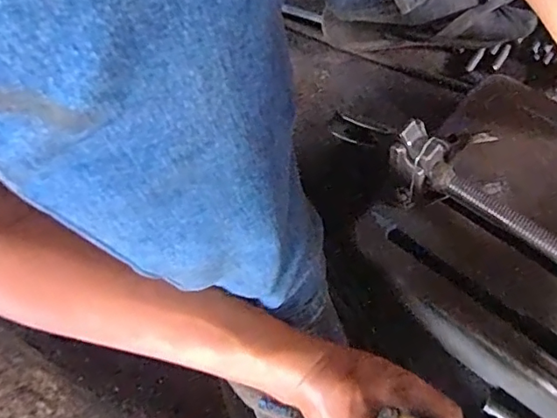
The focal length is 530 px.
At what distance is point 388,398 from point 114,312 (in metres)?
0.179

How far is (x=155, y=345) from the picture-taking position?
35.5 centimetres

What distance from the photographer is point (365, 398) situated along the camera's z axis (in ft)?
1.110

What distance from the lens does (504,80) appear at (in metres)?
0.531

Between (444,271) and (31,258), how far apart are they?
1.020 ft

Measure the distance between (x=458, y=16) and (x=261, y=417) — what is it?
47.5cm

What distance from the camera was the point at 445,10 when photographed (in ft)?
1.939

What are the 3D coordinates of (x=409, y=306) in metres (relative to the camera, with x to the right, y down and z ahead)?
(0.118, 0.086, 0.462)

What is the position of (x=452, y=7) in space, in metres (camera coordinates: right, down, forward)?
(0.202, -0.233, 0.589)

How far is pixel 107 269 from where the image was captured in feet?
1.125

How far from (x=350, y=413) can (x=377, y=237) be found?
0.590 ft

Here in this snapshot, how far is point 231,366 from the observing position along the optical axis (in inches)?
14.50

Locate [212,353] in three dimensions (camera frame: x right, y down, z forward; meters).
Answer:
(-0.041, 0.095, 0.362)

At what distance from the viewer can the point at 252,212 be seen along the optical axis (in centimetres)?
21.4

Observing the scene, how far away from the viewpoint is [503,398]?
17.45 inches

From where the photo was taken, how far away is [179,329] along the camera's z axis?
0.352m
